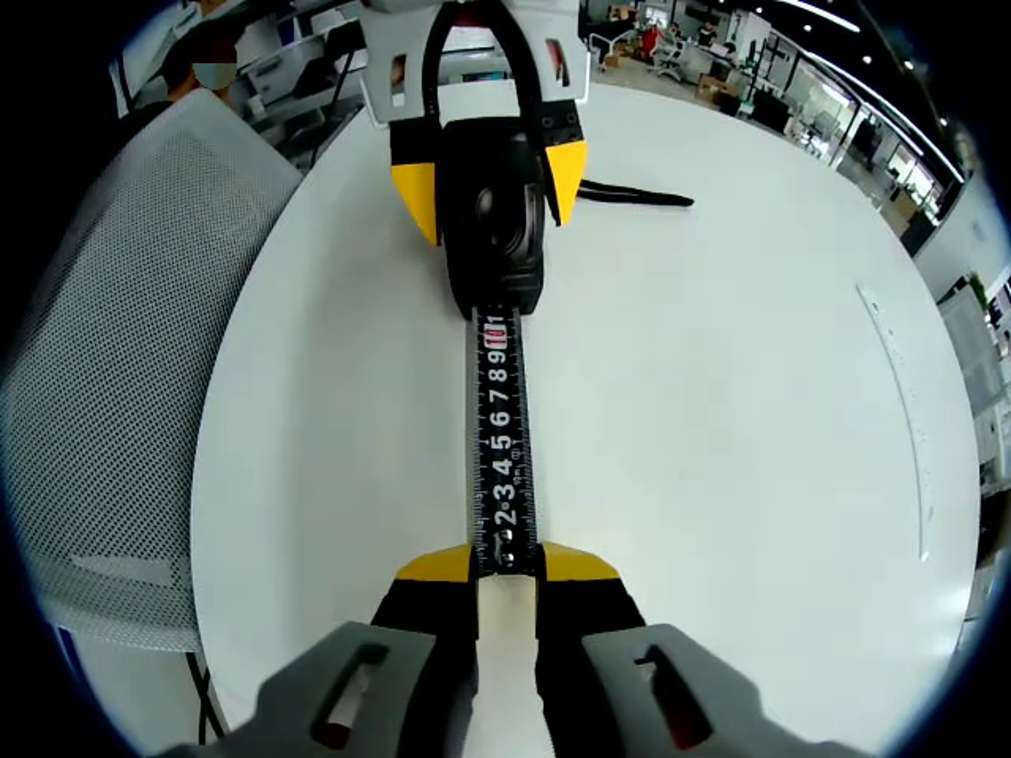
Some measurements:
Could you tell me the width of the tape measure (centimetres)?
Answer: 2.1 centimetres
